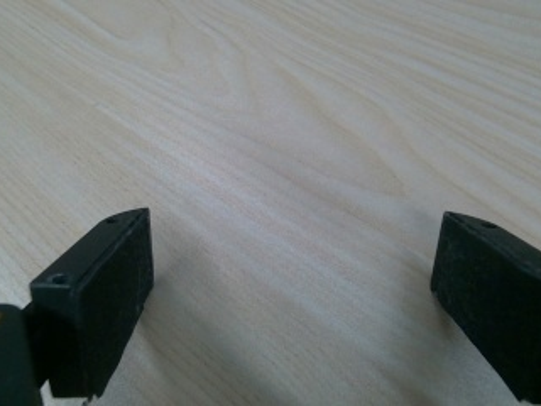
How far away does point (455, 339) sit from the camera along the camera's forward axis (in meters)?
0.098

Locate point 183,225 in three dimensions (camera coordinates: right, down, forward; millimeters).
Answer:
(-27, 7, 111)

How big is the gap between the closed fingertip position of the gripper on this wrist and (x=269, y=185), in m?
0.015

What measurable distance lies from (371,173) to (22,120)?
125 mm

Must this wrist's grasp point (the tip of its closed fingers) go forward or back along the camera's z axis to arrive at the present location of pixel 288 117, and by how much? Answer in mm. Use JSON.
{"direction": "forward", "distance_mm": 21}

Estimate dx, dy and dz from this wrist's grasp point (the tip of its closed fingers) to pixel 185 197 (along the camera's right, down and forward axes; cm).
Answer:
(-3.2, -0.8, 0.4)

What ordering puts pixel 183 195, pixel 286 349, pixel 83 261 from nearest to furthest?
pixel 83 261 < pixel 286 349 < pixel 183 195

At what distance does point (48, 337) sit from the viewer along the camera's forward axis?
58mm

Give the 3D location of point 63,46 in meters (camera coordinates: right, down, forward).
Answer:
(-0.086, -0.065, 0.149)

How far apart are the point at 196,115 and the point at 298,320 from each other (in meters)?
0.079

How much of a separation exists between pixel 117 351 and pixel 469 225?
0.251 feet

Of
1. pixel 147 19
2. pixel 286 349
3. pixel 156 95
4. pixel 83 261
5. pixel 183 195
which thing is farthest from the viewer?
pixel 147 19

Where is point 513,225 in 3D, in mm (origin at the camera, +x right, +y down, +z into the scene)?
(74, 7, 115)

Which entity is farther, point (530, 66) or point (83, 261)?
point (530, 66)

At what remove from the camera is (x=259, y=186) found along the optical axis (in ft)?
0.390

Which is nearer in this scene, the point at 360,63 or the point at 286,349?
the point at 286,349

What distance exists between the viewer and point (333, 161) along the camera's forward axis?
0.408 ft

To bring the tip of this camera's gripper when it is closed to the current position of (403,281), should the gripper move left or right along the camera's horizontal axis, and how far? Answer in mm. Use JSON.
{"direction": "right", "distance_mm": 33}

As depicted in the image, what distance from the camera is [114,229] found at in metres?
0.076

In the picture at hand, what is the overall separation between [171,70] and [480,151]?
0.386 ft

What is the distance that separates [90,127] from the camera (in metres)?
0.129

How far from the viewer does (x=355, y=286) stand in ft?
0.342

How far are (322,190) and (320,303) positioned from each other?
0.119 ft

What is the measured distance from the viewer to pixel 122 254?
0.235ft

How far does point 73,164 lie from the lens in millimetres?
121

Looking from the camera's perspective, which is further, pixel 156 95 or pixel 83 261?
pixel 156 95

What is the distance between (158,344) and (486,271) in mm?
78
